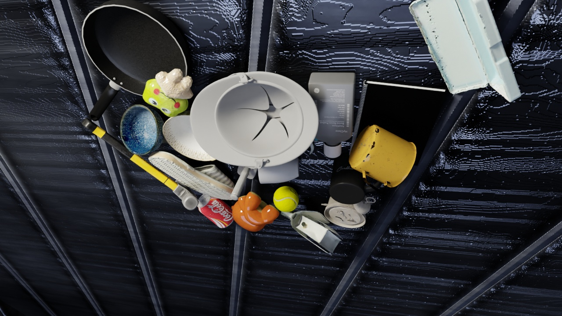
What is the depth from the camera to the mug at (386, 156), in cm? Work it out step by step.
Edges: (354, 143), (410, 171)
Actual span across the view ≈ 12.4 cm
Span in pixels = √((410 − 354)² + (171 − 143)²) = 63 px
Focal length ≈ 400 px
Distance from the camera = focal length × actual span ÷ span in pixels = 400 × 12.4 ÷ 63 = 78.7 cm
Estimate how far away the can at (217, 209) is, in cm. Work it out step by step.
Edges: (200, 196), (232, 222)
Actual span across the view ≈ 11.7 cm
Span in pixels = √((232 − 200)² + (222 − 196)²) = 41 px
Distance from the camera = focal length × actual span ÷ span in pixels = 400 × 11.7 ÷ 41 = 114.1 cm
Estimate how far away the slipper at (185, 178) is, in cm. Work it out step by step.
Edges: (151, 155), (231, 199)
Actual span across the view ≈ 22.7 cm
Span in pixels = √((231 − 151)² + (199 − 155)²) = 91 px
Distance from the camera = focal length × actual span ÷ span in pixels = 400 × 22.7 ÷ 91 = 99.8 cm
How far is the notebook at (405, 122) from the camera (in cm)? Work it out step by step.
Edges: (362, 88), (445, 105)
Actual span across the view ≈ 17.0 cm
Span in pixels = √((445 − 362)² + (105 − 88)²) = 85 px
Distance from the camera = focal length × actual span ÷ span in pixels = 400 × 17.0 ÷ 85 = 80.0 cm
